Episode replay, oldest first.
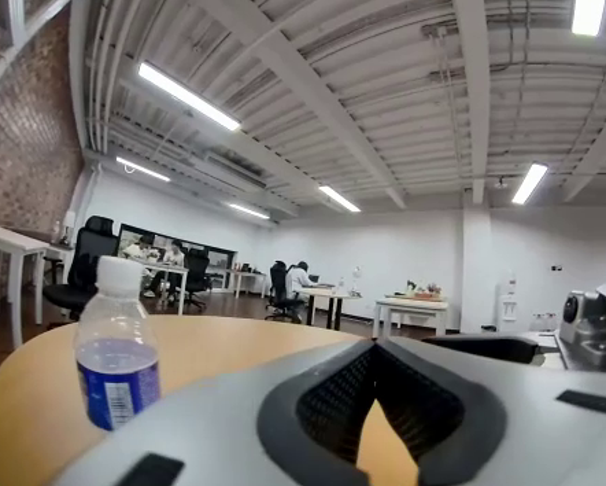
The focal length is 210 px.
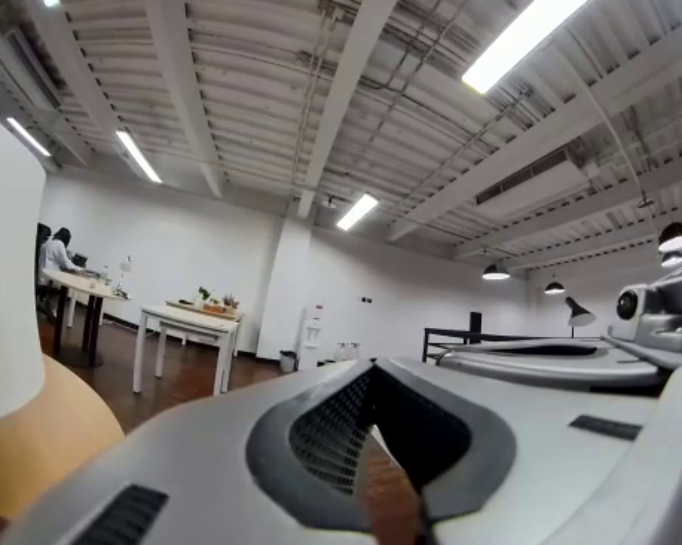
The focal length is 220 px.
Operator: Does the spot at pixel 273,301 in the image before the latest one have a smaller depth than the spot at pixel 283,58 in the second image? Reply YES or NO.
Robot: NO.
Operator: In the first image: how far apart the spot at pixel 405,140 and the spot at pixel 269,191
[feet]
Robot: 11.7 ft.
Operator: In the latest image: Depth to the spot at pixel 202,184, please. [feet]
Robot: 11.5 ft.
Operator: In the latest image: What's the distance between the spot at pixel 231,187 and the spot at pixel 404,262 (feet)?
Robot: 11.9 ft.
